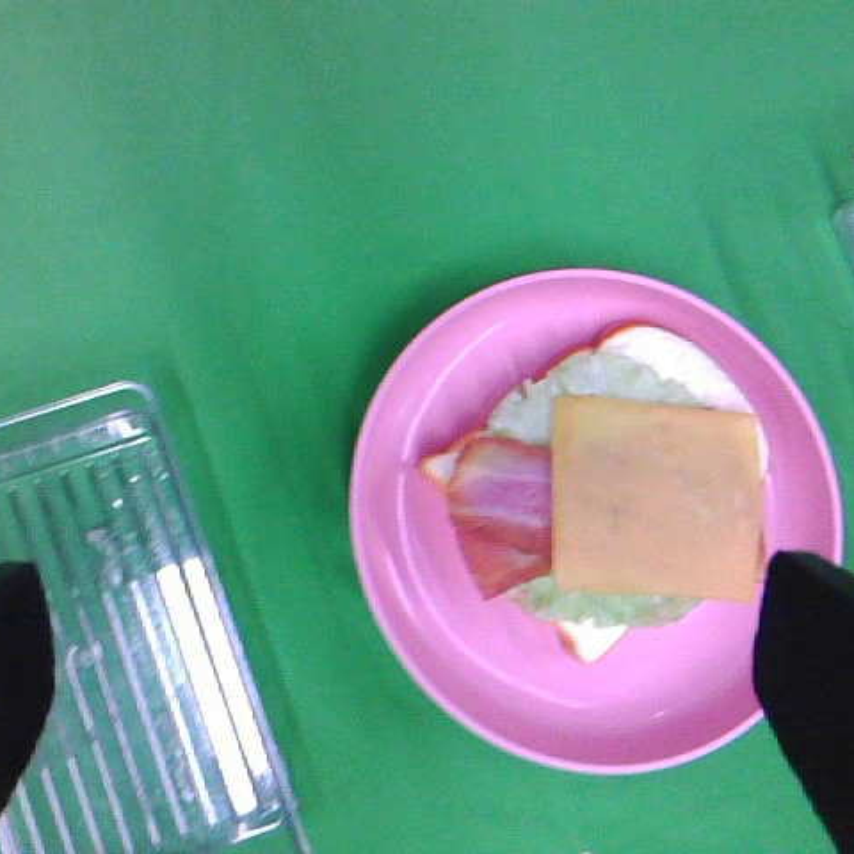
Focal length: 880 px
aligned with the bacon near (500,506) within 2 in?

No

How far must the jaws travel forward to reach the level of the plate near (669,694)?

8.1 in

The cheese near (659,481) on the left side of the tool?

No

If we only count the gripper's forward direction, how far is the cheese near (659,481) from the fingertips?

8.8 in

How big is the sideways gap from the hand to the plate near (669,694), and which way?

Right 4.6 in

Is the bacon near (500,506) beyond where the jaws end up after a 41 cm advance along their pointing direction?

No

